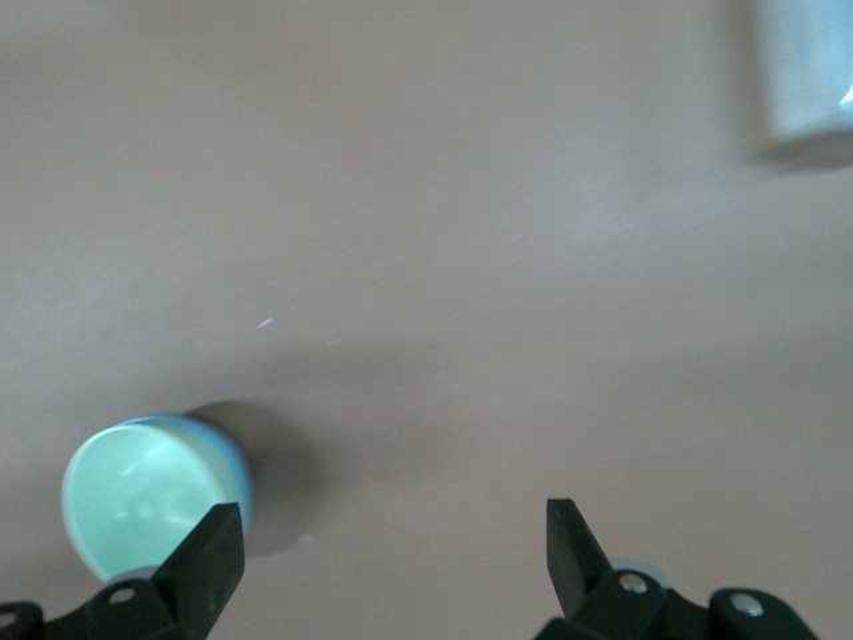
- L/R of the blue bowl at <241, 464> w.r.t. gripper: left
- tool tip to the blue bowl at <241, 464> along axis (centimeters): 24.0
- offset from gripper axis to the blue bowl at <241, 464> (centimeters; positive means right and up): [-13.7, -8.2]
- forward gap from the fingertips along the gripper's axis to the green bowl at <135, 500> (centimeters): 22.8
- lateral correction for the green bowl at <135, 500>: left
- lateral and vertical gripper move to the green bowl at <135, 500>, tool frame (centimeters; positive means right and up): [-21.8, -10.7]
